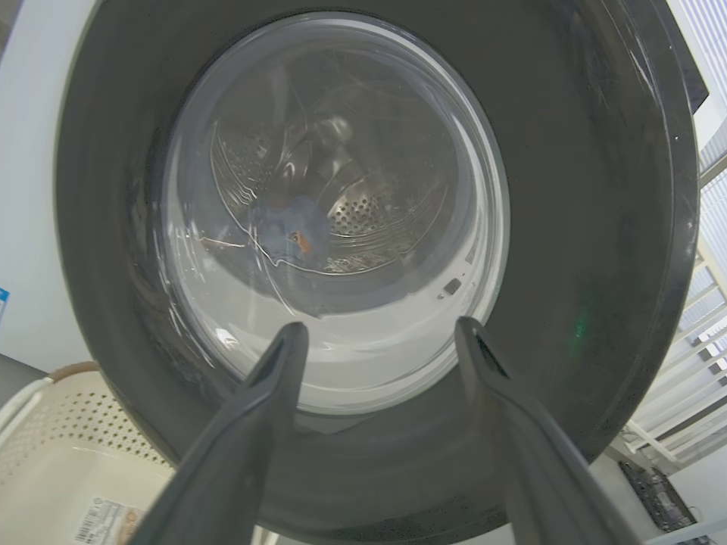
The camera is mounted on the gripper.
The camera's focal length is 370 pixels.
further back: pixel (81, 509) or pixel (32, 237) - Pixel (81, 509)
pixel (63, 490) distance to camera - 43.3 centimeters
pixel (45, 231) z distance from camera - 36.8 centimeters
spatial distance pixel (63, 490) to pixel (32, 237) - 29.2 centimeters
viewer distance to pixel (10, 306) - 41.8 centimeters
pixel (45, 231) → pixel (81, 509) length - 31.8 centimeters
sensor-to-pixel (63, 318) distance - 43.0 centimeters
